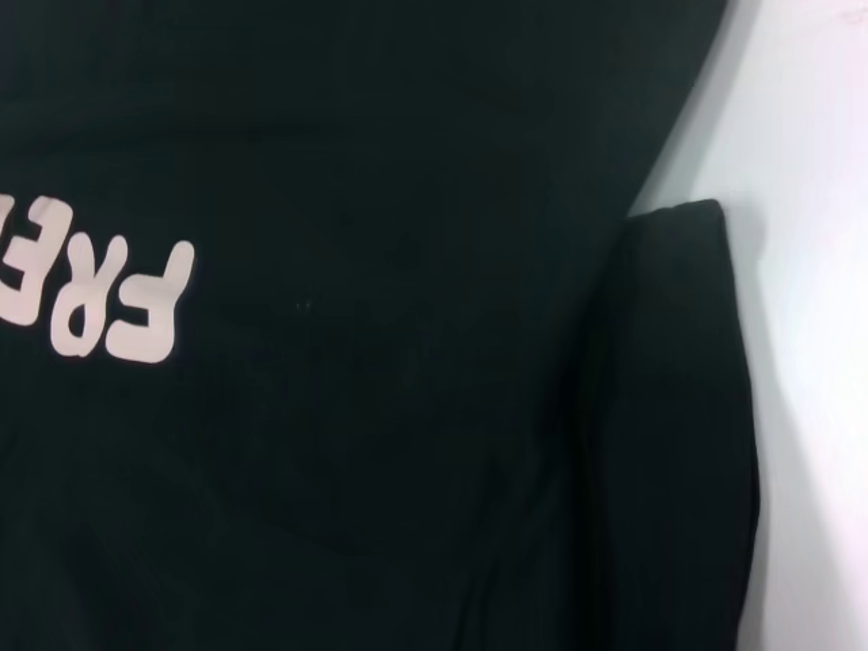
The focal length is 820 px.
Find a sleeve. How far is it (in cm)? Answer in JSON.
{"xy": [678, 406], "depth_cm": 20.5}
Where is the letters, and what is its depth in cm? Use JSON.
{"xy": [160, 301], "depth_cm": 30.1}
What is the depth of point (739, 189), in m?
0.21
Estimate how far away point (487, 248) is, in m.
0.24
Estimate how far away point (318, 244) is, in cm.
27.6
